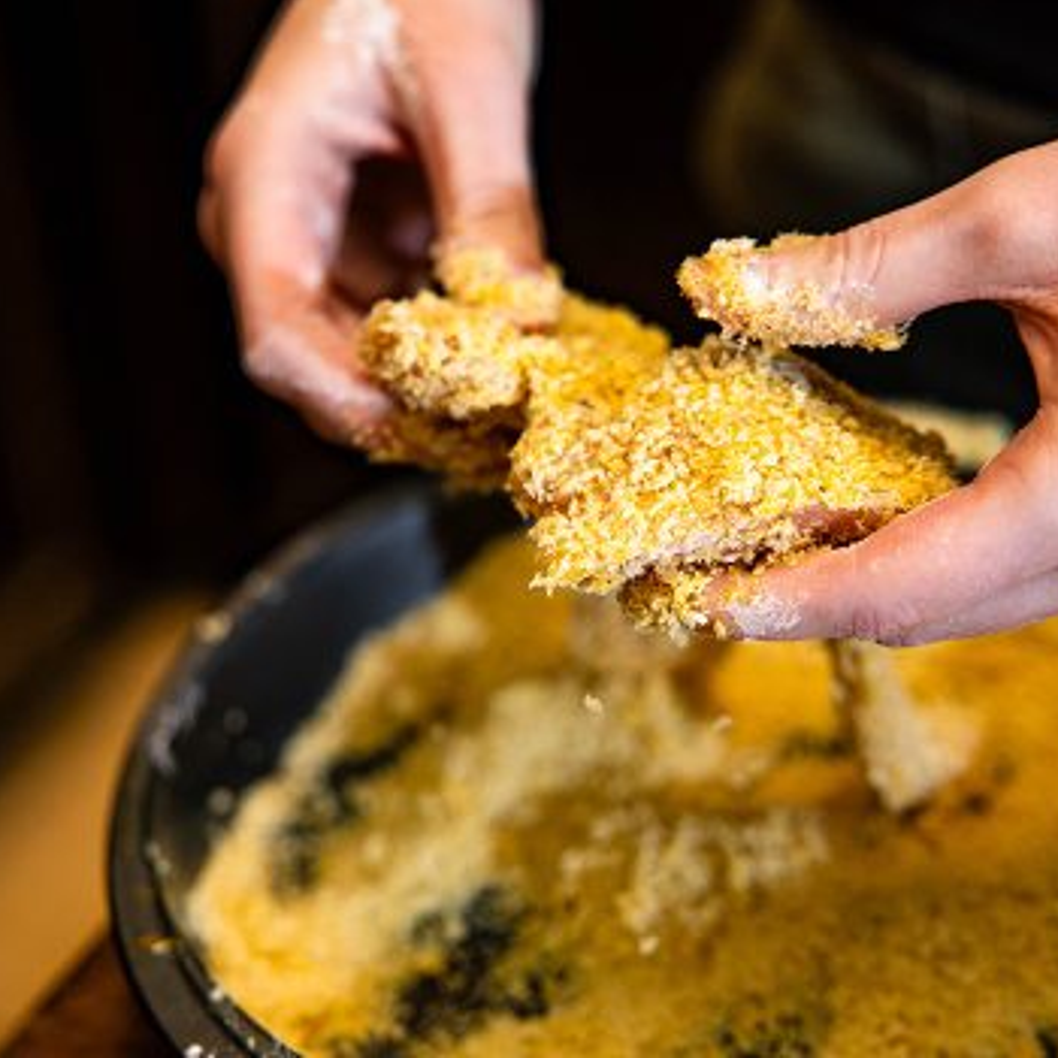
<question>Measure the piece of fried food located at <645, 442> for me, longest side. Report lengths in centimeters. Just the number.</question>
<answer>10.5</answer>
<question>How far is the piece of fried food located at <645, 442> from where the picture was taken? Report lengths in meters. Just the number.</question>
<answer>0.521</answer>
